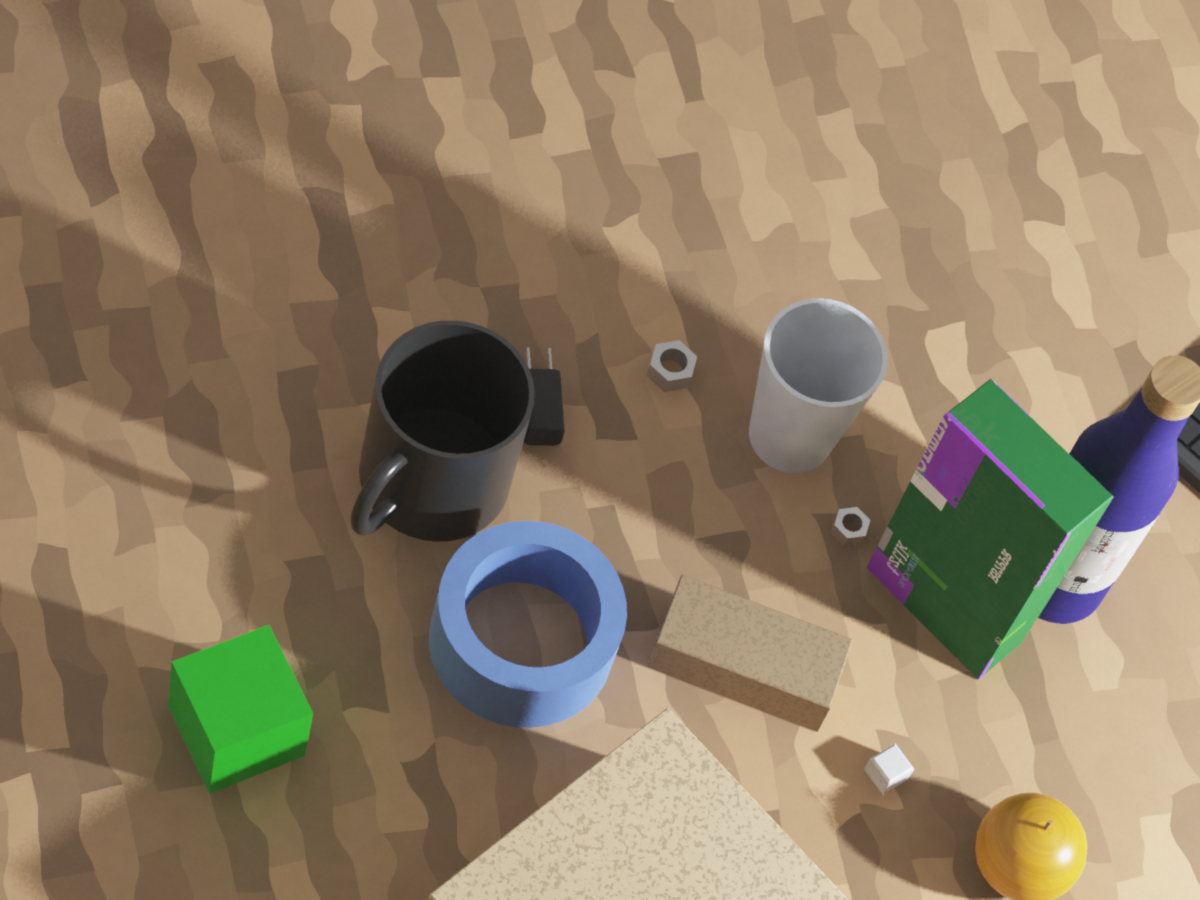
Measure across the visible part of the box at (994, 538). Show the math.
Real size ≈ 10.4 cm
Opposite edges: (918, 465), (1051, 593)
Size in pixels = √((1051 − 918)² + (593 − 465)²) = 185 px
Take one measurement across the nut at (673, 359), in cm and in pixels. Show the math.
Real size ≈ 3.3 cm
Opposite edges: (664, 391), (679, 340)
Size in pixels = √((679 − 664)² + (391 − 340)²) = 53 px
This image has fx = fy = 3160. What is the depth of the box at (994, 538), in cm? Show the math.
Distance = focal length × real size / size in pixels = 3160 × 10.4 / 185 = 177.6 cm
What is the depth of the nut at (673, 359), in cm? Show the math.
Distance = focal length × real size / size in pixels = 3160 × 3.3 / 53 = 196.8 cm
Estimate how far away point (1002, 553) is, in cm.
172.1
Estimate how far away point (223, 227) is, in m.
1.887
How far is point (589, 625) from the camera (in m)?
1.782
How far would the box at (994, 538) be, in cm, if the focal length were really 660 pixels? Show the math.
Distance = focal length × real size / size in pixels = 660 × 10.4 / 185 = 37.1 cm
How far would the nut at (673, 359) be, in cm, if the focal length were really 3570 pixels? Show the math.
Distance = focal length × real size / size in pixels = 3570 × 3.3 / 53 = 222.3 cm
